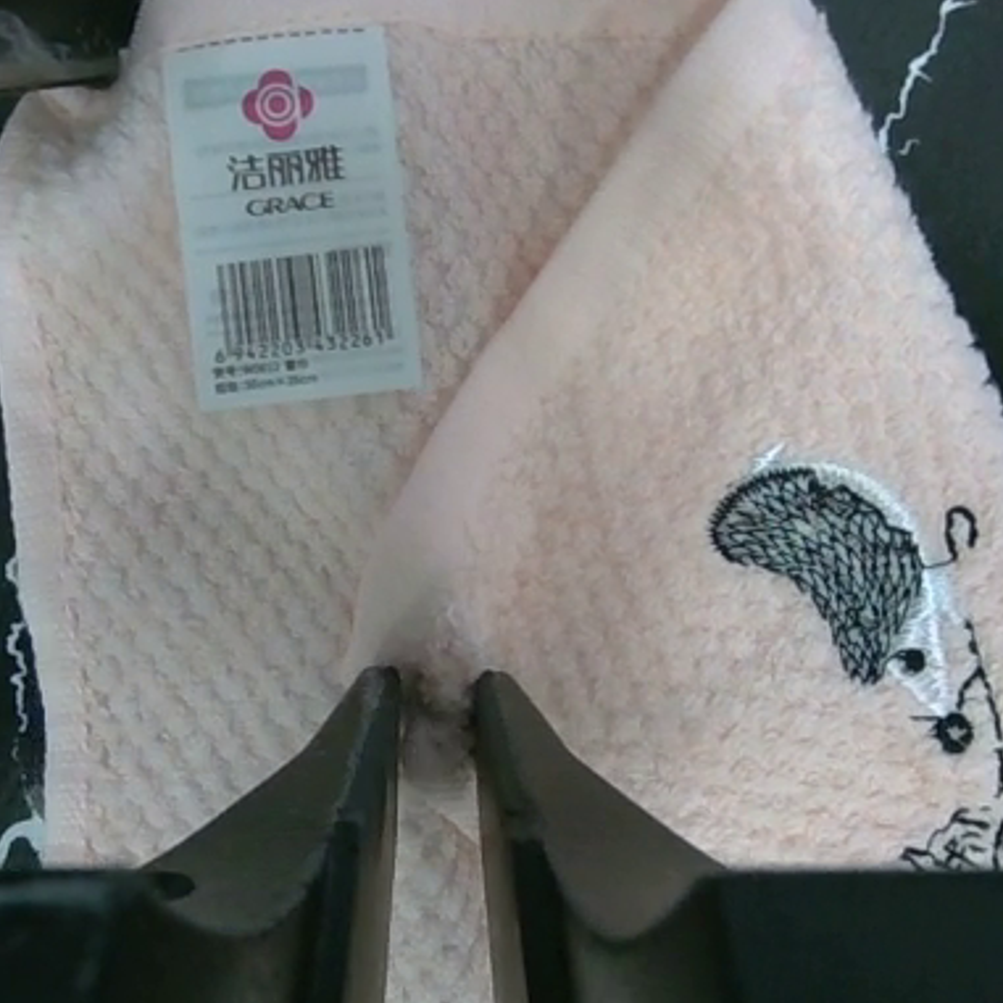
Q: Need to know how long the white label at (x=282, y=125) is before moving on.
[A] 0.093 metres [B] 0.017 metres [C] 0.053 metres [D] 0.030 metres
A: [C] 0.053 metres
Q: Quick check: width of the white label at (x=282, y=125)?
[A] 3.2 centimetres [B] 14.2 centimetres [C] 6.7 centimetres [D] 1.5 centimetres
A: [A] 3.2 centimetres
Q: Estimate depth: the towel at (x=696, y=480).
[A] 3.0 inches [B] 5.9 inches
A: [B] 5.9 inches
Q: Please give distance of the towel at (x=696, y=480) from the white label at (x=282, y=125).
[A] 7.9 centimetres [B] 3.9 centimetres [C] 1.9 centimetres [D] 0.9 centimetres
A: [A] 7.9 centimetres
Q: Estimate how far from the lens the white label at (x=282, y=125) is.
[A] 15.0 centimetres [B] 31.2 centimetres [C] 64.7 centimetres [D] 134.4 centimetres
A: [A] 15.0 centimetres
